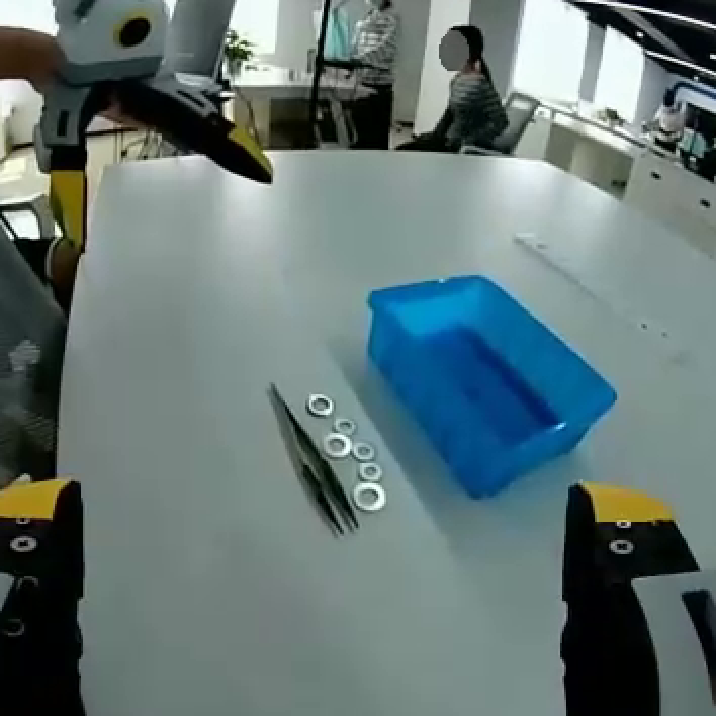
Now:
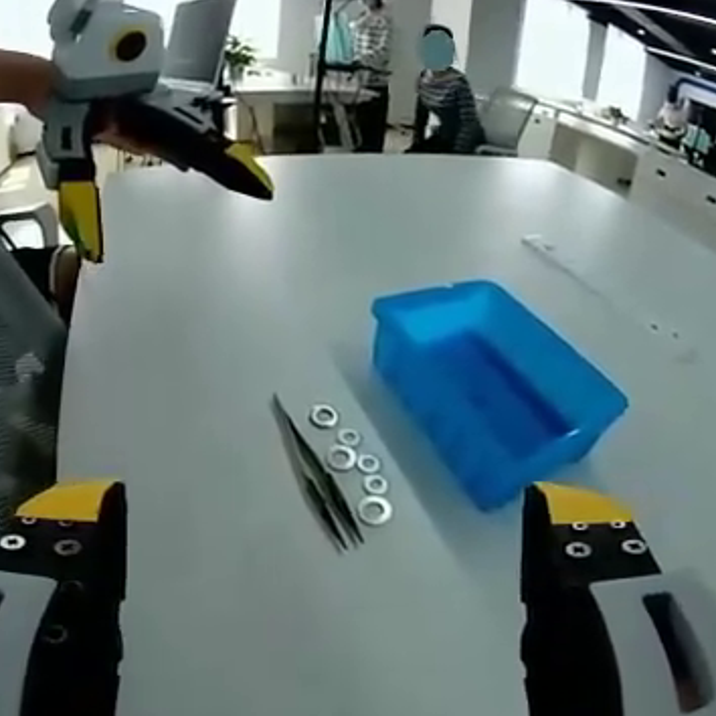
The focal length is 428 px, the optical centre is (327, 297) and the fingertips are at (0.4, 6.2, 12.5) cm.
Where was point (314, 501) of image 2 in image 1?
[311, 487]
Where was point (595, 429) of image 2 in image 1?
[584, 422]
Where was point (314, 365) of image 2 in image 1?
[310, 356]
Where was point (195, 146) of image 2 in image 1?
[197, 130]
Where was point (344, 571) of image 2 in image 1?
[339, 559]
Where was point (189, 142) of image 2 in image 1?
[191, 126]
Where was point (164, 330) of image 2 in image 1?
[163, 321]
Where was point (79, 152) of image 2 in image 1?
[74, 140]
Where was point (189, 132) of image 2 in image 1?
[191, 115]
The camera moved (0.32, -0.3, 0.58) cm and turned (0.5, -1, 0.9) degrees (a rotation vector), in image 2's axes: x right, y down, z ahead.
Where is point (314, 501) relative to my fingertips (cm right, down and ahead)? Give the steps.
Match in image 1: (311, 487)
Lens distortion: too large to triangulate
Depth ≈ 22.7 cm
Right of the camera ≈ -0.7 cm
Down from the camera ≈ 11.8 cm
From the fingertips = (right, down, depth) - fingertips = (-0.7, 11.8, 22.7) - (0.4, 6.2, 12.5) = (-1.1, 5.6, 10.2) cm
Would the fingertips close on that exact spot? no
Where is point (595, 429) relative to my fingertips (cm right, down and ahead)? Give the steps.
Match in image 1: (584, 422)
Lens distortion: too large to triangulate
Depth ≈ 21.4 cm
Right of the camera ≈ 16.3 cm
Down from the camera ≈ 8.0 cm
From the fingertips = (right, down, depth) - fingertips = (16.3, 8.0, 21.4) - (0.4, 6.2, 12.5) = (15.9, 1.8, 8.9) cm
Would the fingertips close on that exact spot? no
